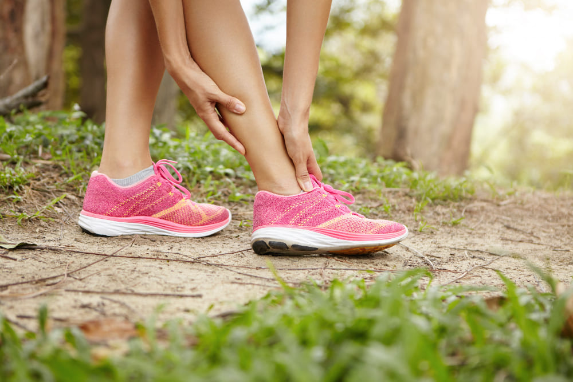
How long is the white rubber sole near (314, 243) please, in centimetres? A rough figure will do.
25 centimetres
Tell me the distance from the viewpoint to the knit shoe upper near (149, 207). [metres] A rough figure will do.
1.10 metres
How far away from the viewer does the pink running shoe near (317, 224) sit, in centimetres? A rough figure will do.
101 centimetres
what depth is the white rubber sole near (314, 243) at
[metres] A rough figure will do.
1.00 metres
